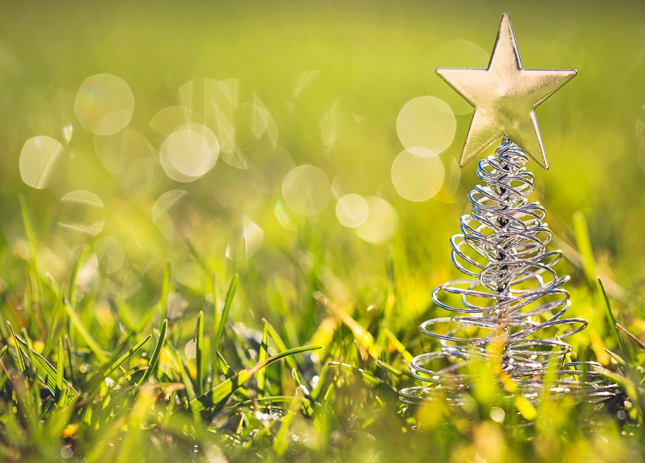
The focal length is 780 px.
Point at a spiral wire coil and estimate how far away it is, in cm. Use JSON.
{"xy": [504, 298], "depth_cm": 20.7}
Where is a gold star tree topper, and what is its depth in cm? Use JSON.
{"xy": [505, 97], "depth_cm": 21.0}
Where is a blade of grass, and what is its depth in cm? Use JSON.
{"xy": [239, 380], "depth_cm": 21.1}
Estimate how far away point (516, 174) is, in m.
0.207
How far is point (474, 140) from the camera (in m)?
0.213
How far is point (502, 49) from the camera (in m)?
0.208
